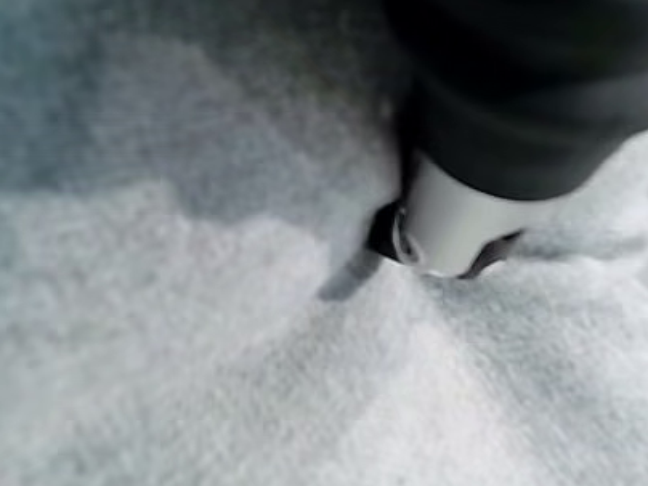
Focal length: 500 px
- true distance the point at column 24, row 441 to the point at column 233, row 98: 56 mm
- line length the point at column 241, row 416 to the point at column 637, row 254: 89 mm
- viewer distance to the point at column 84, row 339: 67 mm
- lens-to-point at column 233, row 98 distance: 74 mm
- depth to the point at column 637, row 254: 114 mm
